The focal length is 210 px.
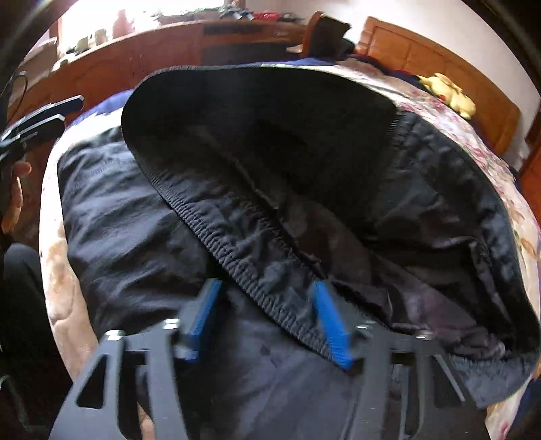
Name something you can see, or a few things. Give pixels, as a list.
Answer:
- elastic hem [237,257]

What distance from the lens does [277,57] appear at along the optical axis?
4.135 ft

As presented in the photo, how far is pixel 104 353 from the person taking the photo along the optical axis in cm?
5.1

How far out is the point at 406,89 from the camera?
35.74 inches

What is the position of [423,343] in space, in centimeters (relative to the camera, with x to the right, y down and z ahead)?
(5.7, 4.0, 5.9)

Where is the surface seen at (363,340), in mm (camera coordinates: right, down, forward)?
(33, 38, 67)

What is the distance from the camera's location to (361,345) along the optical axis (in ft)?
0.217

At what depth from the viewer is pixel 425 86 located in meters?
0.904

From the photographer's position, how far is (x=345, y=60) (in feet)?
3.514

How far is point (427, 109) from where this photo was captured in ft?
2.636

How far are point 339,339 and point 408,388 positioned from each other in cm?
3.5

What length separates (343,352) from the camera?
0.224 feet
